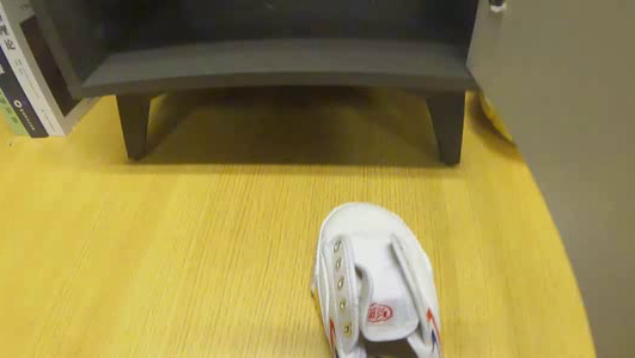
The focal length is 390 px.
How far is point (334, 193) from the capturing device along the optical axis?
14.03 inches

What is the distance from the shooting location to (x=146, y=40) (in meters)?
0.361

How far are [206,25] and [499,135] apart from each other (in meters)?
0.346

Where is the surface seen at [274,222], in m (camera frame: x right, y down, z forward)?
(-0.037, 0.043, 0.337)

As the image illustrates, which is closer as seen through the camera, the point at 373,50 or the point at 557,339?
the point at 557,339

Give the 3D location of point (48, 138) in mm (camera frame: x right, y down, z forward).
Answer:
(-376, -77, 459)

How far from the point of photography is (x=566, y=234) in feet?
0.522

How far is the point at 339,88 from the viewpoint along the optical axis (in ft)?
1.576

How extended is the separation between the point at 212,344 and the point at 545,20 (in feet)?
1.047

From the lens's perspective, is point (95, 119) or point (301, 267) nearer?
point (301, 267)

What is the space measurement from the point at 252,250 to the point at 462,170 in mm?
218

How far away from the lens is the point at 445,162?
373 mm

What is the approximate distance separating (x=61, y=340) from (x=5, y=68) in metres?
0.384

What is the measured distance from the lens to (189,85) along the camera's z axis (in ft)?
0.998

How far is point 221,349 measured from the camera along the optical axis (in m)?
0.253

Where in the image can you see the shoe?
[377, 323]

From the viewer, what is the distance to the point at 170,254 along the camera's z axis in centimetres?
31.8
